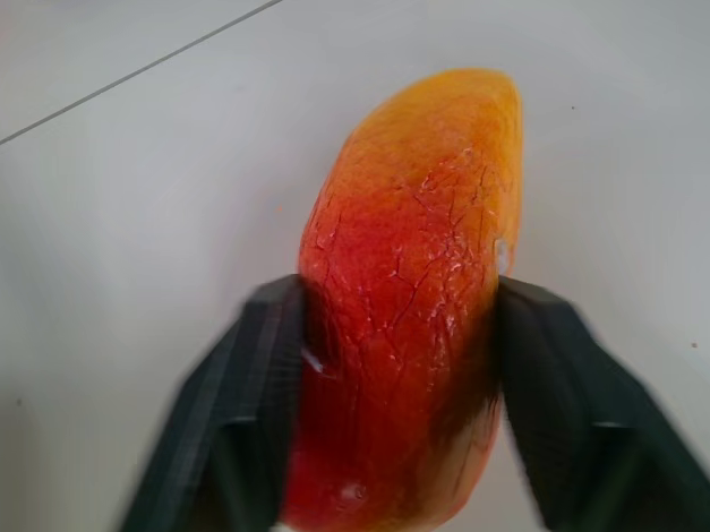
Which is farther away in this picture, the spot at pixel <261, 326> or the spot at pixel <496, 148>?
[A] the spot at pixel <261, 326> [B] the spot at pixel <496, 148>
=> B
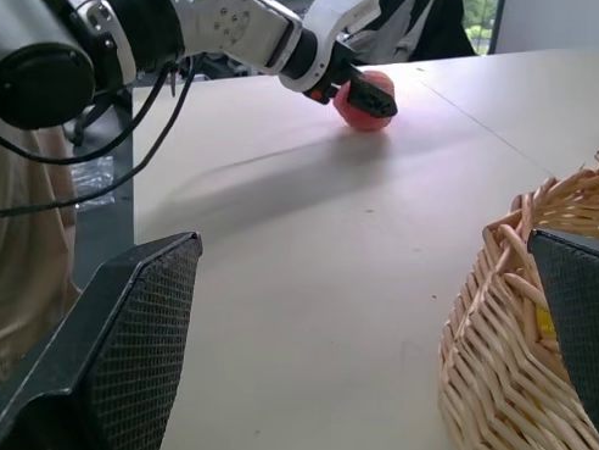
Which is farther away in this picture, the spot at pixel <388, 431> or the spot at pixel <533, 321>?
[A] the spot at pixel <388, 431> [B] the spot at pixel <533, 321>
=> A
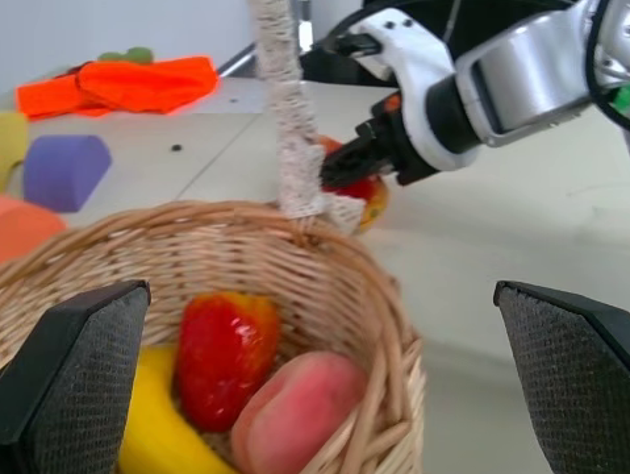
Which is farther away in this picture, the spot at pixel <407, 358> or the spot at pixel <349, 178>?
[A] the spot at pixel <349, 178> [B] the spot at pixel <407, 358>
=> A
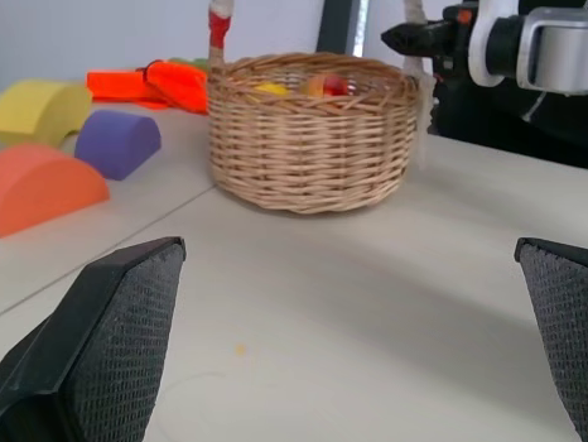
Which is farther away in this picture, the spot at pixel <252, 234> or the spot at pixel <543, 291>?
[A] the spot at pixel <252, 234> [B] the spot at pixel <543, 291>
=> A
